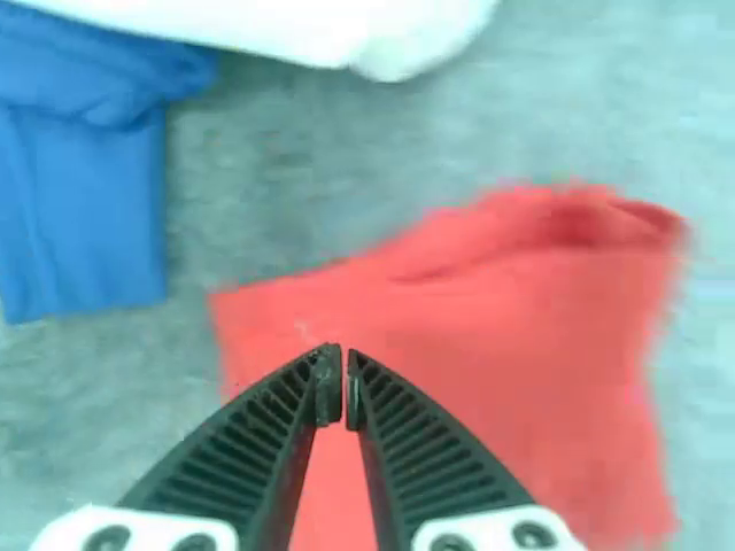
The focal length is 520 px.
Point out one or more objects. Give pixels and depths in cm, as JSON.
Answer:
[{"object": "red shirt", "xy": [517, 378], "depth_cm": 20.0}]

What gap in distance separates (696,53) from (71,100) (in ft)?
0.656

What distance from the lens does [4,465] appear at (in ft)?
0.597

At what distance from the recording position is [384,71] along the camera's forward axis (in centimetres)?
15.8

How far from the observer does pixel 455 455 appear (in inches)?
3.71

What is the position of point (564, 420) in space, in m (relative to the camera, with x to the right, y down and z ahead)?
(0.074, 0.058, 0.206)

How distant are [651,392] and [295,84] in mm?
180

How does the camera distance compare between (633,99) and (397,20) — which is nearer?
(397,20)

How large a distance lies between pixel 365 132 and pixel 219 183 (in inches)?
2.00

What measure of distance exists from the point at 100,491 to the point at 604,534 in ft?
0.661

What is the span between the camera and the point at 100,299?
16.0 cm

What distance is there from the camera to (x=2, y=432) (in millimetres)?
179

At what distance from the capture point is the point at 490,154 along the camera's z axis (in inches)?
7.06

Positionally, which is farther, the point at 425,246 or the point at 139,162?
the point at 425,246

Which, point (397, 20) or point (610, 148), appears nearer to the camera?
point (397, 20)

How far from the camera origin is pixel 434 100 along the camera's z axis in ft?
0.566

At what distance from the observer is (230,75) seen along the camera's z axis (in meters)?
0.163

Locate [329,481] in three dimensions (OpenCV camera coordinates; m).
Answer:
(-0.019, 0.078, 0.198)
